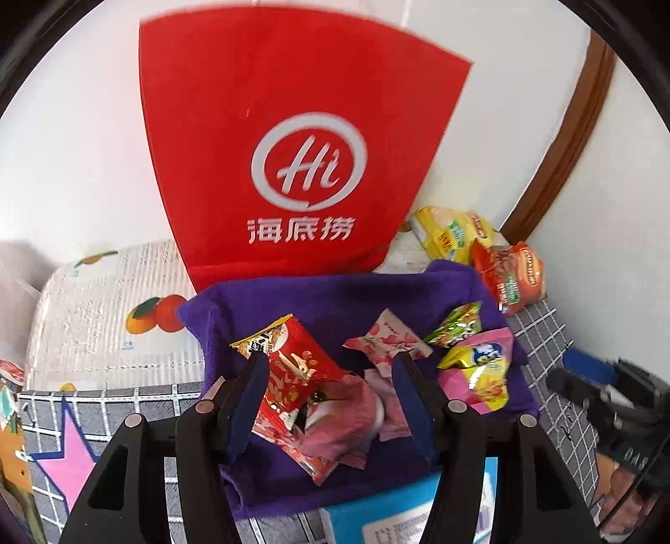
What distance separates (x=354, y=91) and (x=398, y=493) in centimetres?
27.2

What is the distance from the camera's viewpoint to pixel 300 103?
127 millimetres

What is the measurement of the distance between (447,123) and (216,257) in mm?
236

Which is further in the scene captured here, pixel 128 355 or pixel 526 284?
pixel 526 284

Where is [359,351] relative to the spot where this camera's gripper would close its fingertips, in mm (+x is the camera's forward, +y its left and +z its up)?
(124, -29, -27)

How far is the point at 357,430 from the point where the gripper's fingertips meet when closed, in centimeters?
7.4

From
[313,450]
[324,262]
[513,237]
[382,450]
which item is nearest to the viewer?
[313,450]

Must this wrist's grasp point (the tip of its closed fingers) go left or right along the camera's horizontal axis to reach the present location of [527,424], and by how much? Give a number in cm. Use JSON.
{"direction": "right", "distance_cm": 6.4}

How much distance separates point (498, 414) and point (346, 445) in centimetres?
19.2

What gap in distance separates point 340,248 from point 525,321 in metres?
0.333

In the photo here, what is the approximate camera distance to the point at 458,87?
132 millimetres

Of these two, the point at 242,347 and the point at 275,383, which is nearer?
the point at 275,383

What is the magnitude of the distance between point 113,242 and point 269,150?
292 mm

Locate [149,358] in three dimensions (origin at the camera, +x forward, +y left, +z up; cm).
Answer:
(20.8, 18.3, -6.8)

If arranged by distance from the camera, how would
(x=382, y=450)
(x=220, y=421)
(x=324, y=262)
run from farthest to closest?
(x=324, y=262), (x=382, y=450), (x=220, y=421)

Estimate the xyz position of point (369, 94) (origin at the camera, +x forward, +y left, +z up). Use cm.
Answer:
(13.1, -2.5, 12.9)

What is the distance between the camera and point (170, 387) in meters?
0.196

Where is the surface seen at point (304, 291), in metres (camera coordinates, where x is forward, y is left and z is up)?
(0.259, 0.026, 0.000)

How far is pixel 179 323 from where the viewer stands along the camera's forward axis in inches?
9.45

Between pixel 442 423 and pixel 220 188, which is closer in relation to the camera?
pixel 442 423

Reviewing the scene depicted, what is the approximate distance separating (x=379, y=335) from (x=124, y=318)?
0.289 meters

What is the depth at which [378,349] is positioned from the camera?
236mm

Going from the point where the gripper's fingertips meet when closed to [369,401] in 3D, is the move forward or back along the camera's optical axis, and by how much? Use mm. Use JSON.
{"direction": "forward", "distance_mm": 47}

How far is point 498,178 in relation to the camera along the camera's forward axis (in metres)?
0.408

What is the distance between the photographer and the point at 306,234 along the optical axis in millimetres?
232

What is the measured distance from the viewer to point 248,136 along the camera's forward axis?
13.7 centimetres

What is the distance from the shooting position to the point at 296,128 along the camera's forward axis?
5.59 inches
